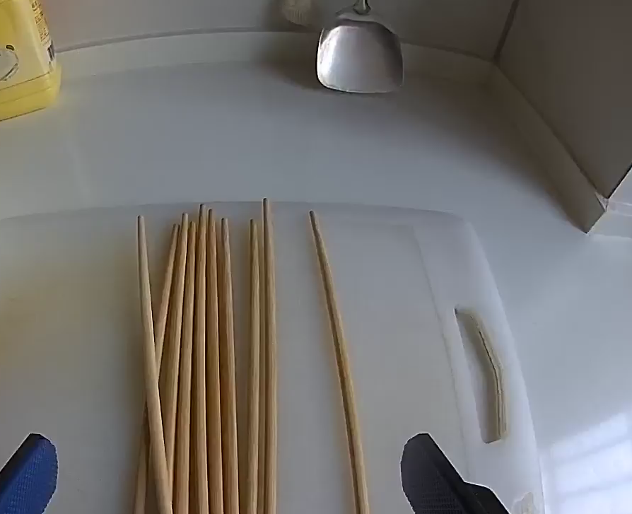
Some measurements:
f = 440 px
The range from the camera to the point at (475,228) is three hundred sixty-six millimetres.
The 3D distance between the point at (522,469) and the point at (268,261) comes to two hundred eighteen millimetres.
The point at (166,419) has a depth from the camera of two hundred eleven millimetres.
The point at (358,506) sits two hundred six millimetres from the camera.
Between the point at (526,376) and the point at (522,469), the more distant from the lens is the point at (526,376).
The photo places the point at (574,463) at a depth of two hundred fifty millimetres.
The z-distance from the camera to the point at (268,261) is two hundred eighty-five millimetres.
